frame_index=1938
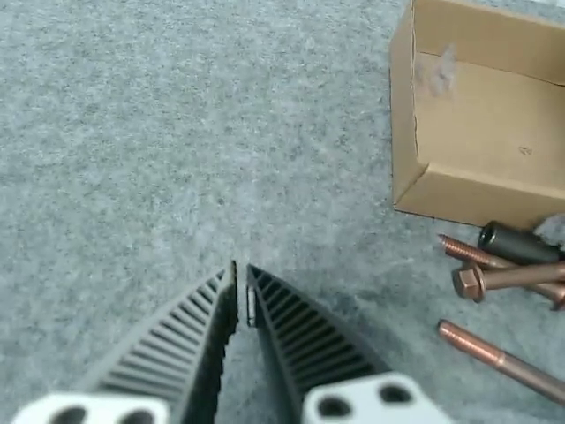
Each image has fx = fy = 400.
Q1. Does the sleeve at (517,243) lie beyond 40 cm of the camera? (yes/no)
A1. no

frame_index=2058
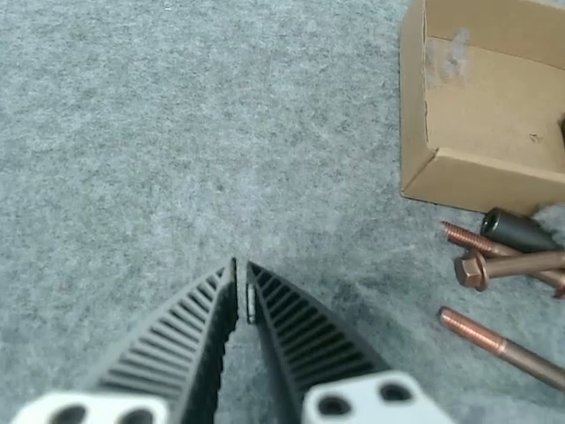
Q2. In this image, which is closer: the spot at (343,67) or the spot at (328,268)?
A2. spot at (328,268)

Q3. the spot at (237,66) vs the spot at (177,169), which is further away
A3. spot at (237,66)

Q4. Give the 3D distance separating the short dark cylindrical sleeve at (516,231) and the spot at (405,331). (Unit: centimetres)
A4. 7.9

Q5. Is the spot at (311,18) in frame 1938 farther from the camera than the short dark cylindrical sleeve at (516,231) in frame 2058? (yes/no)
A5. yes

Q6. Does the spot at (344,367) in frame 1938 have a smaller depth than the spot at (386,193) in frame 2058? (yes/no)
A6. yes

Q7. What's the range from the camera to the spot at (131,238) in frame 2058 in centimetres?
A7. 18.9

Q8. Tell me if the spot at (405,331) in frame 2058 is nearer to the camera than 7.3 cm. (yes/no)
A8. no

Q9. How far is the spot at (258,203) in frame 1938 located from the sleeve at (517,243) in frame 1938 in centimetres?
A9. 13.4

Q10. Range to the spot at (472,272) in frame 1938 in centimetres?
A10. 19.6

